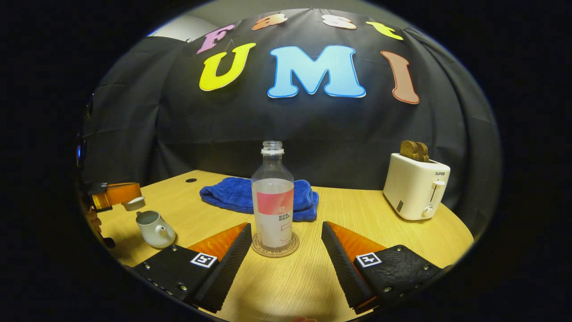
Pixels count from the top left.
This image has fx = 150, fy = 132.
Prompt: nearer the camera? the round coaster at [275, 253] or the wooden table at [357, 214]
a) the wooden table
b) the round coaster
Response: b

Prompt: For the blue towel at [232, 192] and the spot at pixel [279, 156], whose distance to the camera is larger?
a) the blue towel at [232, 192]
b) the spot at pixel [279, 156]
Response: a

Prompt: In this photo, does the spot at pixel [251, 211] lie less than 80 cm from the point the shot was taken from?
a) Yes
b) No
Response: a

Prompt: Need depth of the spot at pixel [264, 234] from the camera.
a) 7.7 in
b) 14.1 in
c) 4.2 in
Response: a

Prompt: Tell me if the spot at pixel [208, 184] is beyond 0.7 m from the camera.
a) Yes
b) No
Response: b

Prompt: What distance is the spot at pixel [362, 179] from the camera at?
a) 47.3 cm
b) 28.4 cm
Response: a

